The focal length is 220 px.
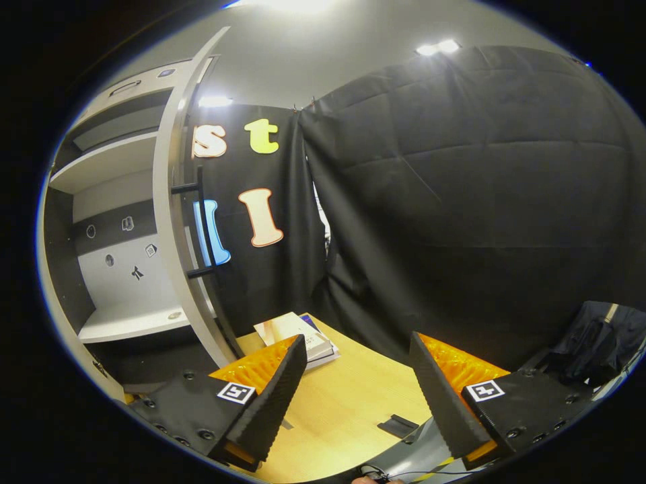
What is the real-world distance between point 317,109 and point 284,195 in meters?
0.632

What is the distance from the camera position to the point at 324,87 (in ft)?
3.399

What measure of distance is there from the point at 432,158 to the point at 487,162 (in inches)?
7.92

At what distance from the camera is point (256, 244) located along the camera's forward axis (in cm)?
97.1

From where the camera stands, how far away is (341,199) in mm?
1008

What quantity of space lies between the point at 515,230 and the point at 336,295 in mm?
915

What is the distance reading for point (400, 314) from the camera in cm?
84.2

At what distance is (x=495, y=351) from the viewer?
52.4 centimetres

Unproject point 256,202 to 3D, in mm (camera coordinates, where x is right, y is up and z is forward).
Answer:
(-333, 221, 997)

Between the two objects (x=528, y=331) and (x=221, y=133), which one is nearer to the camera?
(x=528, y=331)

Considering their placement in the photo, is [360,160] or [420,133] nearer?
[420,133]

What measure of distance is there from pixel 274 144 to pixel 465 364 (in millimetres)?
1294

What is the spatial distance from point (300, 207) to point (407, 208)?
0.588 metres

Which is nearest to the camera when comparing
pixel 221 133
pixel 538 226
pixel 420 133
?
pixel 538 226

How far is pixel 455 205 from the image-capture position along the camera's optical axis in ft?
1.973

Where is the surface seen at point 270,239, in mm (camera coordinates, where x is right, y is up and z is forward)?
(-256, 14, 1021)

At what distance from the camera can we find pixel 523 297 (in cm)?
45.1

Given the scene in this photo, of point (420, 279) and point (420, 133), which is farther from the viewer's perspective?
point (420, 279)

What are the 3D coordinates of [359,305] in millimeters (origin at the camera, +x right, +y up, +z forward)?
(182, -372, 1039)

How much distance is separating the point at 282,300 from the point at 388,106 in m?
1.131

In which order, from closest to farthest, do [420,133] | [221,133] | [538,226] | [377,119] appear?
[538,226]
[420,133]
[377,119]
[221,133]

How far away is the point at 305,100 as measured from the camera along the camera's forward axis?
115.7 cm

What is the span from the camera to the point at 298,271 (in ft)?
3.550
